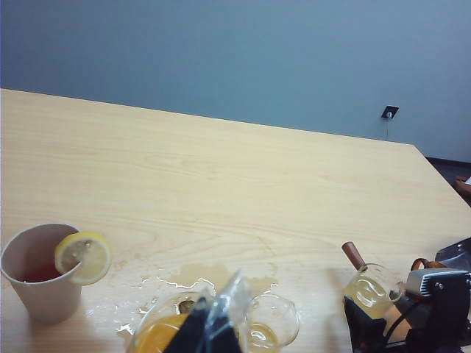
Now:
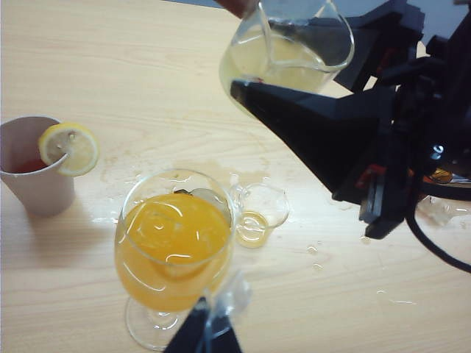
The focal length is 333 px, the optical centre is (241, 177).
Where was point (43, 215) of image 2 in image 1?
[45, 324]
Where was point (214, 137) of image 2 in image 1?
[223, 241]
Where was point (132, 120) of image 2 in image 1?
[144, 222]
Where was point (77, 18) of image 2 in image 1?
[104, 127]
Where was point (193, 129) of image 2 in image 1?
[202, 232]
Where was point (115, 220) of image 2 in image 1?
[117, 331]
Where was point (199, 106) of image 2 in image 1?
[209, 209]
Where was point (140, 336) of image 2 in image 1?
out of view
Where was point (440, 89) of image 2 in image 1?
moved
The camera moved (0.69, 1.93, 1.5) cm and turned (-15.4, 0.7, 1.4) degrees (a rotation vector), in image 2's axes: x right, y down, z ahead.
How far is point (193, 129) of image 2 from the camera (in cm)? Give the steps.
Match in image 1: (202, 232)
Lens distortion: small
With the camera's turn undone = (202, 232) rotated by (15.4, -0.7, -1.4) degrees = (198, 143)
Shift in y = 143 − 129 = 14 px
Pixels from centre = 143 − 177 = -34 px
Depth = (focal length × move down − pixels from centre × move ahead) / shift = (333 × 1.93 − (-34) × 1.5) / 14 = (642.69 − (-51)) / 14 = 693.69 / 14 = 49.5 cm
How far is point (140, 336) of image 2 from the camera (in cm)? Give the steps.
Match in image 1: out of view, so can't triangulate
Depth by eye ≈ 32.7 cm
